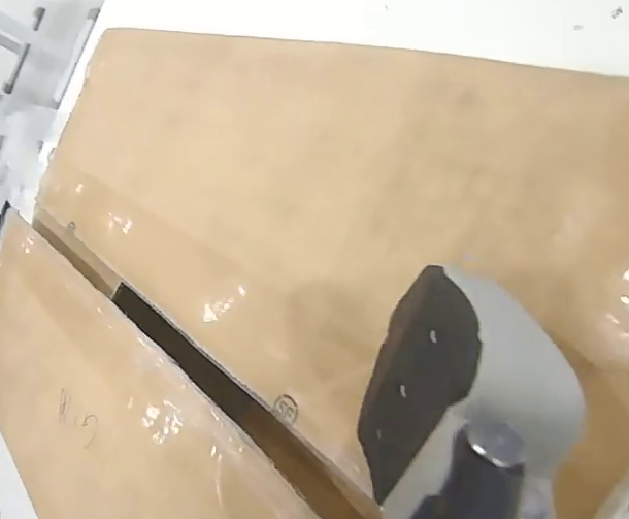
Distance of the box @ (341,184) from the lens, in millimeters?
156
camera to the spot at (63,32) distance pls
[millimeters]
2096
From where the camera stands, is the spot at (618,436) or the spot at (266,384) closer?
spot at (618,436)
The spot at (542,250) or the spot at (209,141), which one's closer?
spot at (542,250)
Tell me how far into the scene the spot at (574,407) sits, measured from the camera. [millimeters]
88
